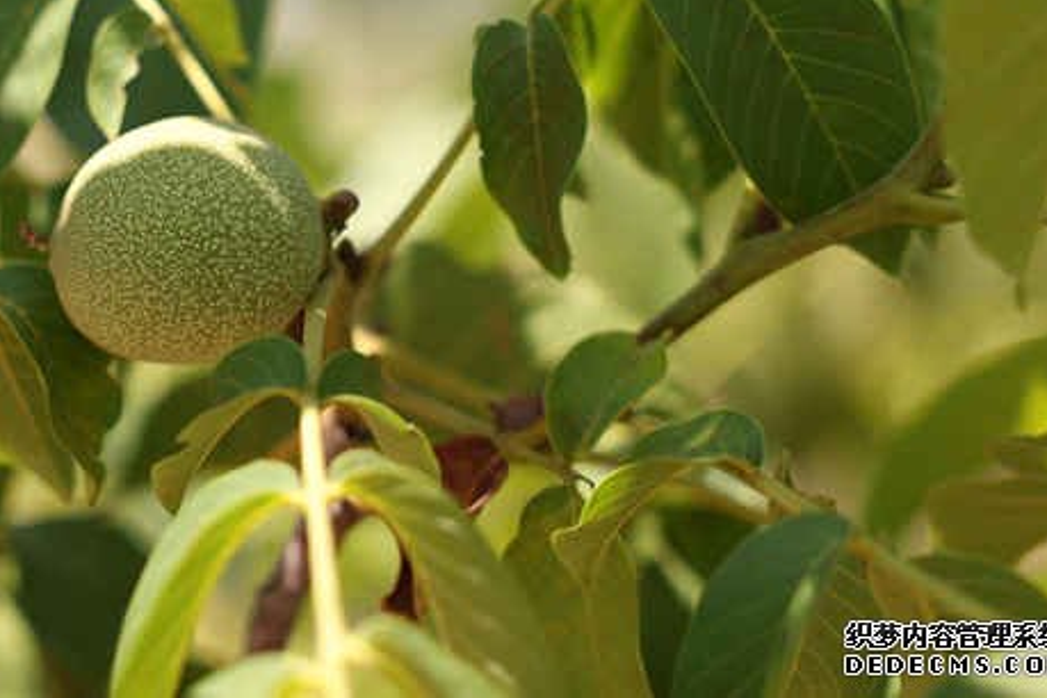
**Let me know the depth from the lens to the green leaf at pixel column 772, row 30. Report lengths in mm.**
395mm.

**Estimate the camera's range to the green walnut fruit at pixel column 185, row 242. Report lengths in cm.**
41cm.

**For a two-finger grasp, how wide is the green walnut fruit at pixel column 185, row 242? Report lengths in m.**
0.04m.

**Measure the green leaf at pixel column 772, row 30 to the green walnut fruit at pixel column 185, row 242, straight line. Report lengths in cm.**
10cm.

